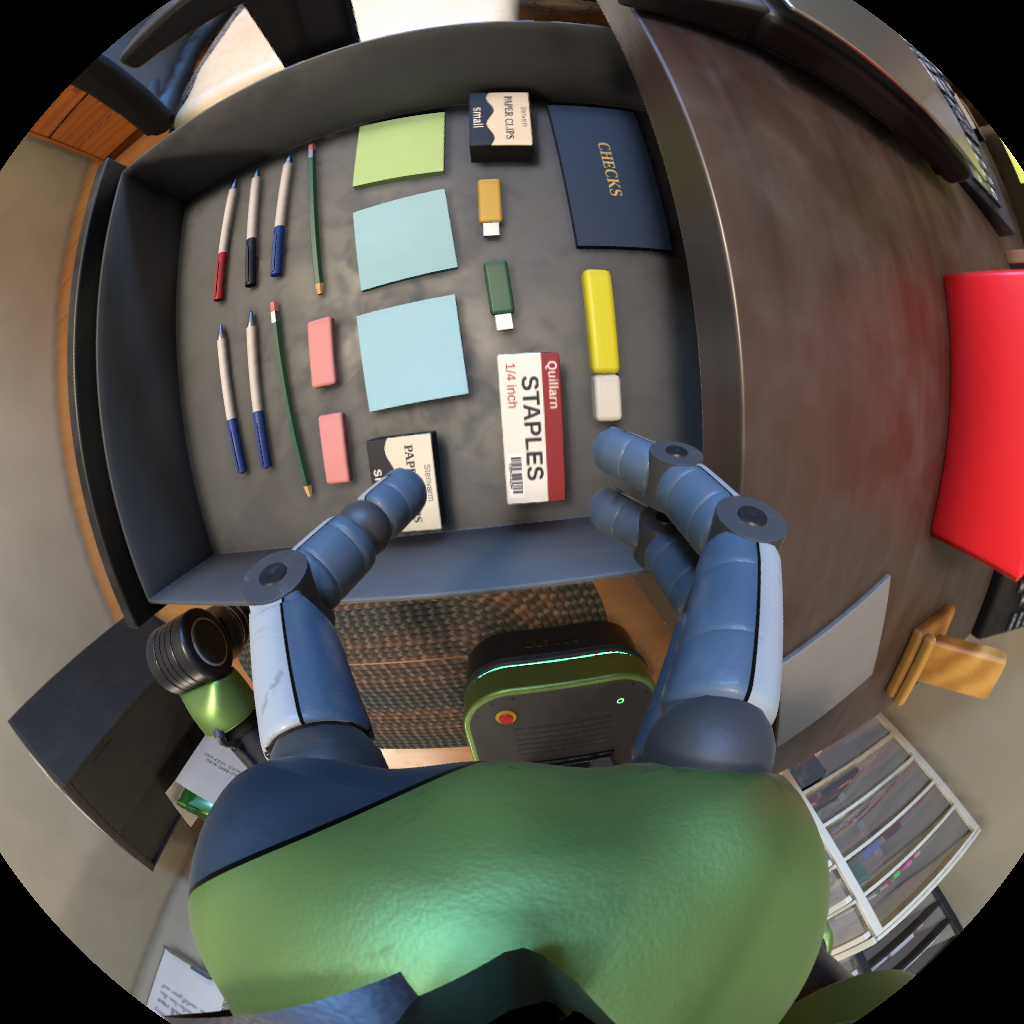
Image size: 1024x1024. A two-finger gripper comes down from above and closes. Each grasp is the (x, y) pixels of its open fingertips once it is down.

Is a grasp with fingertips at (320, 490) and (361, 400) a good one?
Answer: No

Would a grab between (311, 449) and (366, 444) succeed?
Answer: Yes

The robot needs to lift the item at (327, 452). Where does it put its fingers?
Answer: [[315, 449], [363, 444]]

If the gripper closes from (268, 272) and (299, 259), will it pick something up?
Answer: No

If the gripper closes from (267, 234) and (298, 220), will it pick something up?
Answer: Yes

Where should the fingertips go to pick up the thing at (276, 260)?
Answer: [[267, 218], [302, 203]]

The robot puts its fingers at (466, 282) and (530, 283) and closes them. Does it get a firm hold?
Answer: Yes

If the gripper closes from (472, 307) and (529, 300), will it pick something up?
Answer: Yes

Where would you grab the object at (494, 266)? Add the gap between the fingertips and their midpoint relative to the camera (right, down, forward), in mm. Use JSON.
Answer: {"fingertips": [[471, 298], [527, 292]], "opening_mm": 42, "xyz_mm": [-9, -159, 241]}

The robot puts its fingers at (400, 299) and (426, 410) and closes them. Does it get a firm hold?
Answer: Yes

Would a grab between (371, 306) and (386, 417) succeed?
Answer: Yes

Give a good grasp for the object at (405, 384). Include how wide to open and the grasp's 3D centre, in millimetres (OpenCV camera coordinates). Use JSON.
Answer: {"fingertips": [[357, 366], [472, 343]], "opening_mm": 90, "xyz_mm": [-73, -117, 251]}

